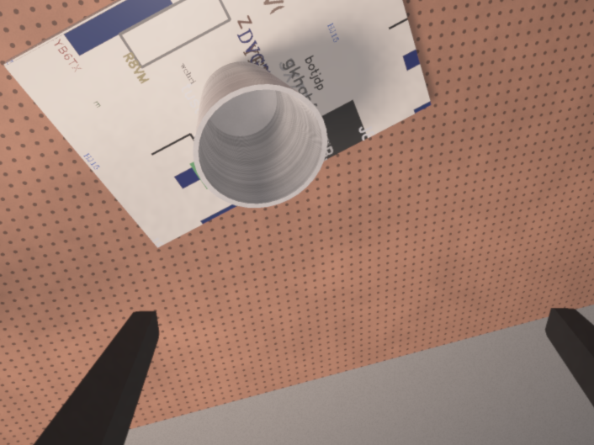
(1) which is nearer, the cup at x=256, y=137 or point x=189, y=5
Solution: point x=189, y=5
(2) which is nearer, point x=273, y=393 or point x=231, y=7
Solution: point x=231, y=7
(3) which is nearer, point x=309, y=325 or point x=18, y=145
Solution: point x=18, y=145
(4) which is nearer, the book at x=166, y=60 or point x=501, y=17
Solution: book at x=166, y=60
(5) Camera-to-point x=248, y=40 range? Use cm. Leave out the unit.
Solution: 33.9
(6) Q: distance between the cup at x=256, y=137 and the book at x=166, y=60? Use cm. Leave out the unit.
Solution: 7.9
